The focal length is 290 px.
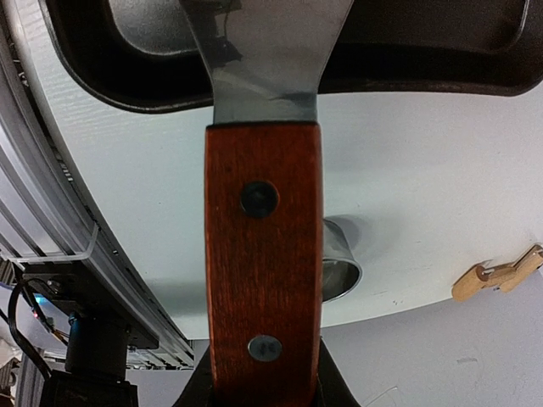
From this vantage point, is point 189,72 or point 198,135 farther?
point 198,135

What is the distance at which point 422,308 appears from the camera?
1.411 feet

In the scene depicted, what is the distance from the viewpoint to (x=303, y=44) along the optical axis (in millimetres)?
59

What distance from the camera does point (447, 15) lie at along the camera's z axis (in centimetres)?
10.2

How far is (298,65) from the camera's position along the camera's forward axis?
0.197ft

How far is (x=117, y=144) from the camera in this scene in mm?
138

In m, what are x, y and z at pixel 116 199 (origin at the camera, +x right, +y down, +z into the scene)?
(-0.093, -0.003, 0.167)

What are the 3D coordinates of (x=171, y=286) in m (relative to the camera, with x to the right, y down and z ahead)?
(-0.085, 0.075, 0.249)

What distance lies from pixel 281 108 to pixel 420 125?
128 mm

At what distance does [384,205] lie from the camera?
20.0cm

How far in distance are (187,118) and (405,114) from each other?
0.117m

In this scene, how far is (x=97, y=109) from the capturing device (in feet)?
0.400

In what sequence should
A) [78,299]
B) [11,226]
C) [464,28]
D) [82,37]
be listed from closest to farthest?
[82,37] < [464,28] < [11,226] < [78,299]

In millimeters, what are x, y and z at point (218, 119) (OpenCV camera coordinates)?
(-10, -18, 60)

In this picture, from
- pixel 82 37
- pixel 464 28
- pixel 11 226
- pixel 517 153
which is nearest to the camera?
pixel 82 37

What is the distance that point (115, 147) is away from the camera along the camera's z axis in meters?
0.140

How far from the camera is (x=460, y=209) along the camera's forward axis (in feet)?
0.714

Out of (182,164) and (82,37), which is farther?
(182,164)

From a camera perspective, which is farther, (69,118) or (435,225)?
(435,225)

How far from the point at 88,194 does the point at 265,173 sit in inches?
6.09

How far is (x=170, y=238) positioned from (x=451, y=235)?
25.6 centimetres

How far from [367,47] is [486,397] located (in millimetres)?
536

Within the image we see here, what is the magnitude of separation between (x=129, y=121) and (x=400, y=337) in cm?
46.8
